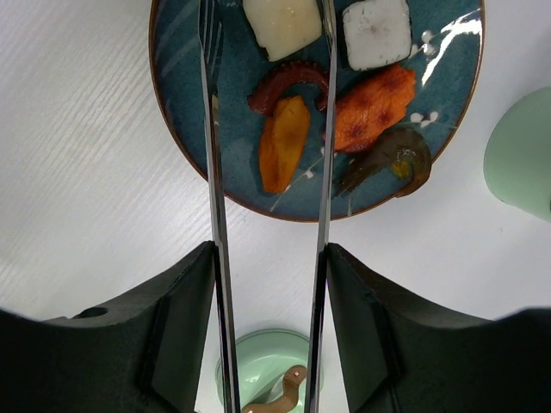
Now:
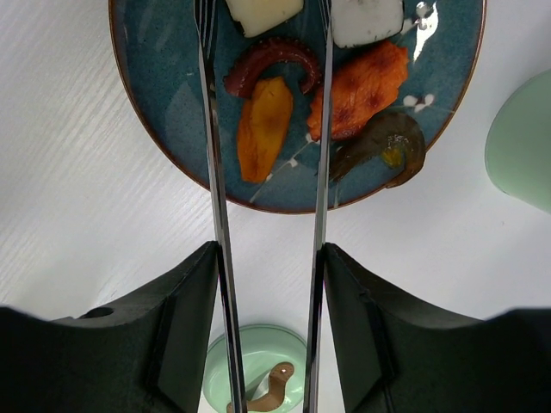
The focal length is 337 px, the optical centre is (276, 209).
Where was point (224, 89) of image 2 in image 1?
[248, 107]
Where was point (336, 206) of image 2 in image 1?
[349, 214]
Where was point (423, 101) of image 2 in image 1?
[428, 118]
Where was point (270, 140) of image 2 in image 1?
[290, 154]
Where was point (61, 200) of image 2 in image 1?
[90, 210]
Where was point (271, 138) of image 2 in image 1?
[291, 151]
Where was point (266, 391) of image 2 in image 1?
[281, 394]
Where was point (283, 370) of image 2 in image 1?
[296, 373]
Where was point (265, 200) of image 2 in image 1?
[284, 209]
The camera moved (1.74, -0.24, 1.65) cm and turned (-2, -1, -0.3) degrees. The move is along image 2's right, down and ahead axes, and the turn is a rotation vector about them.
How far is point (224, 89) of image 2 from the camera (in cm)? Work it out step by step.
Match in image 1: (248, 107)
Lens distortion: small
Without the rotation = (248, 107) rotated by (2, 1, 0.3) degrees = (254, 94)
Shift in x = 254 - 224 = 30 px
Pixels from centre = 254 - 276 = -22 px
Depth = (focal length * move right - pixels from centre * move ahead) / shift = (337 * 1.74 - (-22) * 1.65) / 30 = (586.38 - (-36.3)) / 30 = 622.68 / 30 = 20.8 cm
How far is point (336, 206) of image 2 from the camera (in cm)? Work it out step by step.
Match in image 1: (349, 214)
Lens distortion: small
Without the rotation = (349, 214) rotated by (2, 1, 0.3) degrees = (355, 203)
Shift in x = 355 - 336 = 19 px
Pixels from centre = 355 - 276 = 79 px
Depth = (focal length * move right - pixels from centre * move ahead) / shift = (337 * 1.74 - 79 * 1.65) / 19 = (586.38 - 130.35) / 19 = 456.03 / 19 = 24.0 cm
